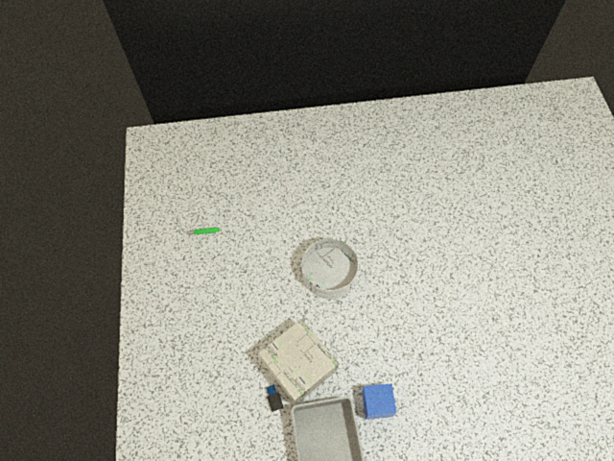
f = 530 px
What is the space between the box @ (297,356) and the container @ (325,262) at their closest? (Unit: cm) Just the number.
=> 5.1
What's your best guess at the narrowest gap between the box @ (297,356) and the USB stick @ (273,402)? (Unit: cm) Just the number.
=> 0.6
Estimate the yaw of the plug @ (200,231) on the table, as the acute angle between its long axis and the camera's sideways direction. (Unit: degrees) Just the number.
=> 7
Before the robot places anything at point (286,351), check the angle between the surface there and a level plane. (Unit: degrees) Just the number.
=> 0
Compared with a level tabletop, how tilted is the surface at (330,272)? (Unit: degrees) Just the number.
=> 0
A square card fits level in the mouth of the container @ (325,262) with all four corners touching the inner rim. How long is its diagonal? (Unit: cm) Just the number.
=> 8.0
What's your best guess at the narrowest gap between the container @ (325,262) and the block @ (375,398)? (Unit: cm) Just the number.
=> 13.6
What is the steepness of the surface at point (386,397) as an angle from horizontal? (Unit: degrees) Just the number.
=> 0
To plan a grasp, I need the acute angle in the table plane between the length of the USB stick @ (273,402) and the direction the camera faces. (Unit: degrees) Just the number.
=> 19
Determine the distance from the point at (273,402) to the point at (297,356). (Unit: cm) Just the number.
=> 7.0
